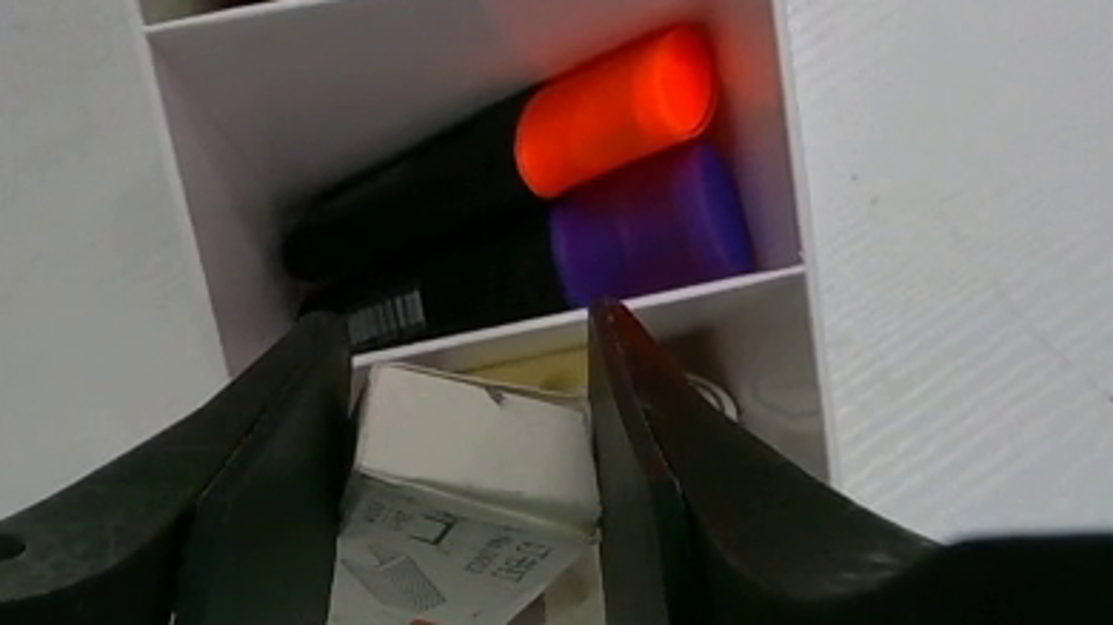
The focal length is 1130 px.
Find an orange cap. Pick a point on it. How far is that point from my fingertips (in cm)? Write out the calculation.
Where the fingertips would meet: pixel (471, 334), depth ≈ 14.9 cm
Orange cap: pixel (640, 95), depth ≈ 19.1 cm
Forward = object depth - fingertip depth = 19.1 - 14.9 = 4.2 cm
Right of the fingertips ≈ 2.7 cm
Down from the fingertips ≈ -3.5 cm
Distance = sqrt(forward^2 + right^2 + down^2) = sqrt(4.2^2 + 2.7^2 + (-3.5)^2) = 6.1 cm
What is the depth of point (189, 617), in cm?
7.3
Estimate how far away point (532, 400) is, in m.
0.135
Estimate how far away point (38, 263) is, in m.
0.266
